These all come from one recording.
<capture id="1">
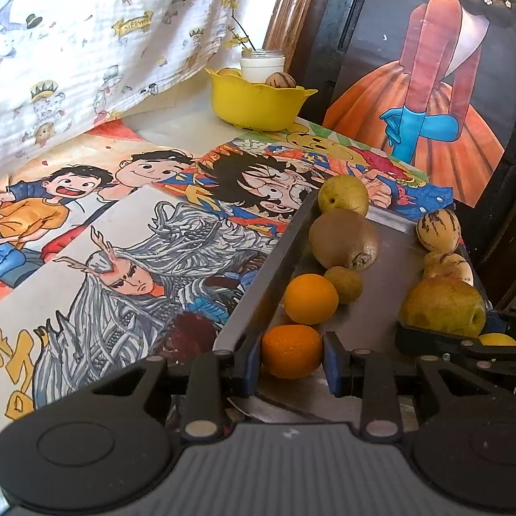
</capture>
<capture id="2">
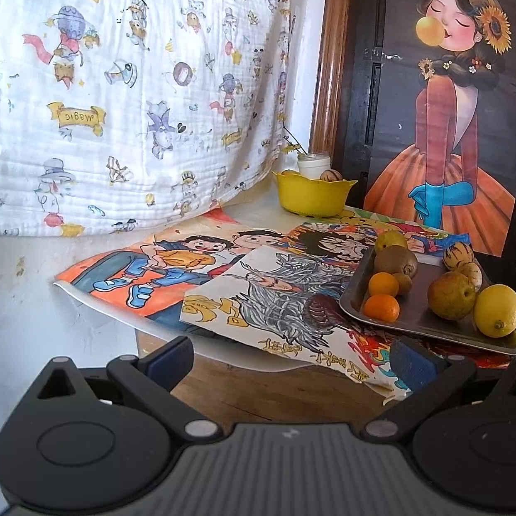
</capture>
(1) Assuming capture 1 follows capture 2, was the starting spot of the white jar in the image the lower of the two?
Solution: yes
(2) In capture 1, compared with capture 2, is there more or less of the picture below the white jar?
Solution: more
